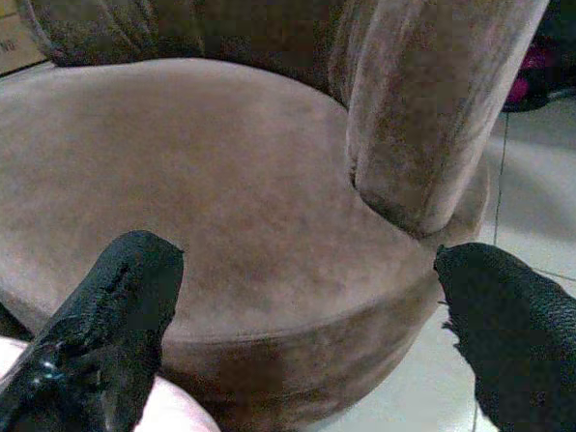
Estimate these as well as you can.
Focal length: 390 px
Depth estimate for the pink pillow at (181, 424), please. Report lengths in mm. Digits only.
247

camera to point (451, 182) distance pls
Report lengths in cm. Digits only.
32.8

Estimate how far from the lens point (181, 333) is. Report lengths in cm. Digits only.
30.2

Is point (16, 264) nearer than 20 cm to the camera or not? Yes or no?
No

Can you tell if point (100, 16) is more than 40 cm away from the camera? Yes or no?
Yes

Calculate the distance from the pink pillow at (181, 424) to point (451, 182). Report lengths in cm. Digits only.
27.0

